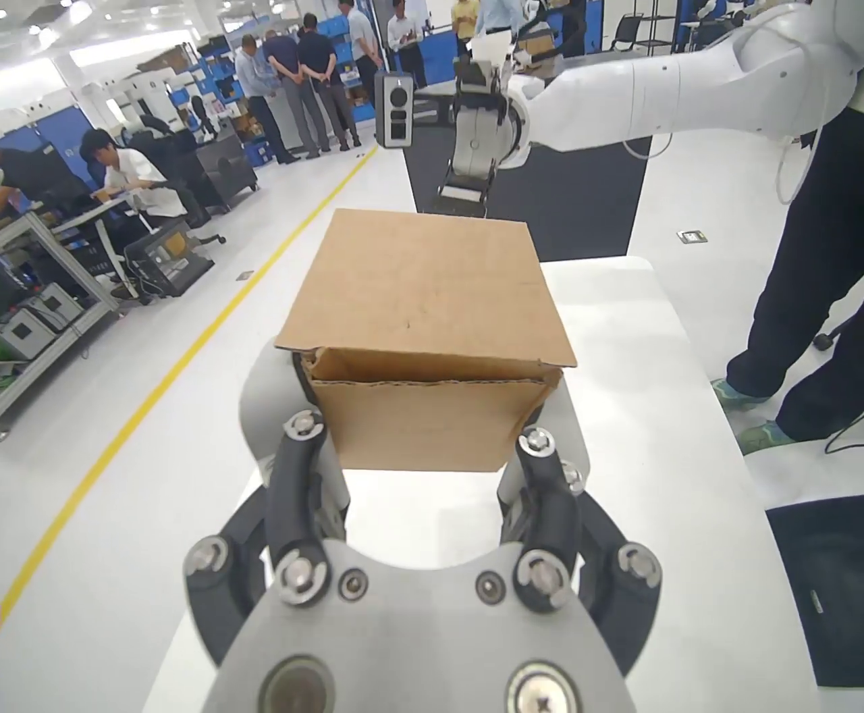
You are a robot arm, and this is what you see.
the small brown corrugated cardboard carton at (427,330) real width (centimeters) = 8
